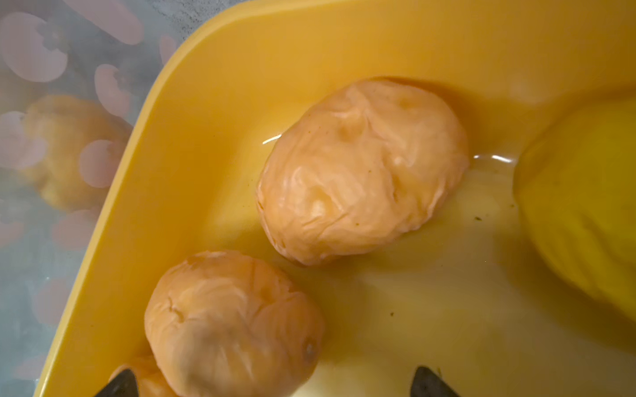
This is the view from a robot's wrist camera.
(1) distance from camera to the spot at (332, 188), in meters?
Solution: Maybe 0.103 m.
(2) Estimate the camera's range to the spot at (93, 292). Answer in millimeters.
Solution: Estimated at 129 mm.
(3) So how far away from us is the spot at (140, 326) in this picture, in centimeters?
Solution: I'd estimate 15.0 cm.
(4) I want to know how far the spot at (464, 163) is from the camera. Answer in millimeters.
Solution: Its depth is about 107 mm.
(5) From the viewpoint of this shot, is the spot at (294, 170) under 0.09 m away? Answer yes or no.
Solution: no
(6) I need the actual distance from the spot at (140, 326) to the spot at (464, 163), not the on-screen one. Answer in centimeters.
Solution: It comes to 17.1 cm.
